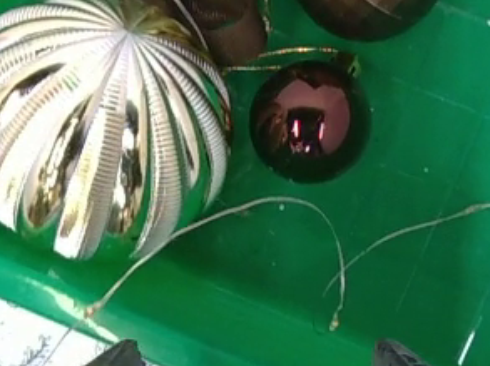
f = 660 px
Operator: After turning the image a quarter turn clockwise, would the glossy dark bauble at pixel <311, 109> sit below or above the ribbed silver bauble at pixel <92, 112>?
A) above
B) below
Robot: B)
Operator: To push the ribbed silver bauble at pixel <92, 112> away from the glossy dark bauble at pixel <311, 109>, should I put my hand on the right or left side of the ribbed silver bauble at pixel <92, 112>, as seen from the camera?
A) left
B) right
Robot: B)
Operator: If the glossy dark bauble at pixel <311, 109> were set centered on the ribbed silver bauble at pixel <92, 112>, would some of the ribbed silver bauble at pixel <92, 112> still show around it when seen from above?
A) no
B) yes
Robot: B)
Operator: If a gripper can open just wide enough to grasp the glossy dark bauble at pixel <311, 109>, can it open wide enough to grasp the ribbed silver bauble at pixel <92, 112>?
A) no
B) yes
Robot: A)
